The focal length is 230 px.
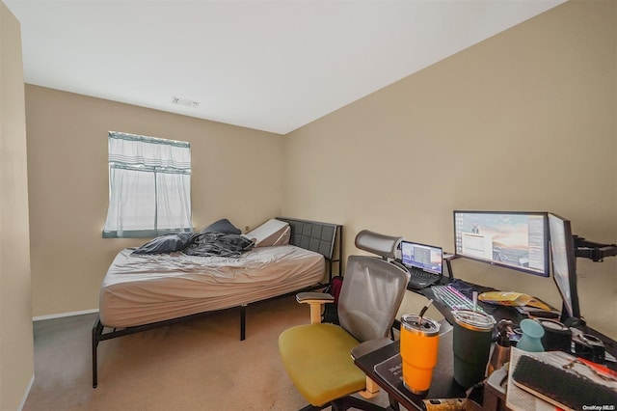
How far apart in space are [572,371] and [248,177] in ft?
13.2

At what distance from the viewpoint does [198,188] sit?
3664mm

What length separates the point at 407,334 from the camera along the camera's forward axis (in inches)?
28.7

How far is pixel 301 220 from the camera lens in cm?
374

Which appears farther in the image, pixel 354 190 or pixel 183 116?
pixel 183 116

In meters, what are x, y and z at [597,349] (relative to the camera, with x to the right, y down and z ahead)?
(0.89, 0.44, 0.71)

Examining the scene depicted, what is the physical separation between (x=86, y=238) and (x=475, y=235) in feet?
13.8

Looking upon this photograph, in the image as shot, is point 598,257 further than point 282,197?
No

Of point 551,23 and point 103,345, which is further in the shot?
point 103,345

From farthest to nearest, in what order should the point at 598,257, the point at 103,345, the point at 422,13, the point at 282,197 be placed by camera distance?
1. the point at 282,197
2. the point at 103,345
3. the point at 422,13
4. the point at 598,257

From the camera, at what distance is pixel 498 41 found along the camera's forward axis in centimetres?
172

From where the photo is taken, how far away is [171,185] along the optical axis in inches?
135

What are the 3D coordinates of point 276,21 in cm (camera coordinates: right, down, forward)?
(-23, -131, 165)

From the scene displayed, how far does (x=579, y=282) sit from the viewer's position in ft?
4.46

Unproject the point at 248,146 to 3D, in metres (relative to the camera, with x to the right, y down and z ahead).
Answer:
(-1.05, -1.04, 4.07)

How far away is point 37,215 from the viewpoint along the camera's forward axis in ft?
8.87

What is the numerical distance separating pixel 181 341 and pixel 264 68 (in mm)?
2817

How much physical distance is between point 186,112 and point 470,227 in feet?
12.2

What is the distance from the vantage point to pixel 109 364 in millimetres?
1990

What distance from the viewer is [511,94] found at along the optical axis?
64.9 inches

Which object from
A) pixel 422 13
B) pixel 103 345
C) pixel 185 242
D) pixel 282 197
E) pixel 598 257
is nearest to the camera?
pixel 598 257

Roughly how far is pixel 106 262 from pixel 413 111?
408cm

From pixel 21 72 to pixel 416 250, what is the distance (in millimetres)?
3300
